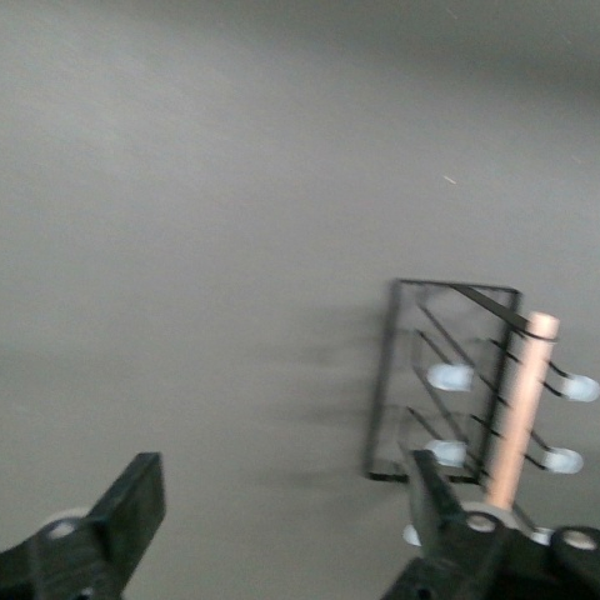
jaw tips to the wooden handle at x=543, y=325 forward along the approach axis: 7 inches
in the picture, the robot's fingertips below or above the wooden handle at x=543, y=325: below
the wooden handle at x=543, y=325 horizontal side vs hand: right
